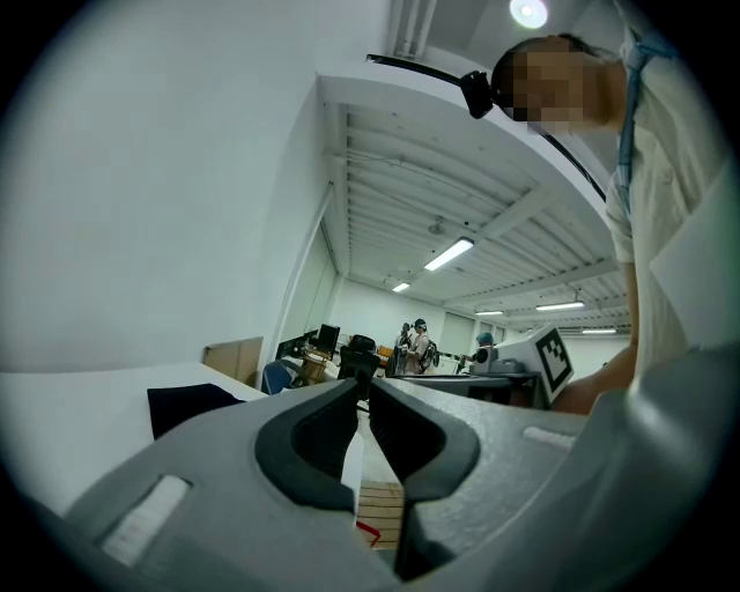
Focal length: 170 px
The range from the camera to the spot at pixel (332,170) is 1.61 metres.
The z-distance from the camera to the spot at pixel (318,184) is 1.52 metres.
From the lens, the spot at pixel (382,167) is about 1.62 metres away.
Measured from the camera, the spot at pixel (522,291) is 2.96 metres away.
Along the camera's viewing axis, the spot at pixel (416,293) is 4.54 metres out.
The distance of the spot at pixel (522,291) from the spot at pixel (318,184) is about 4.16 metres.
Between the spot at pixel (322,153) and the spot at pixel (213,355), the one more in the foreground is the spot at pixel (213,355).
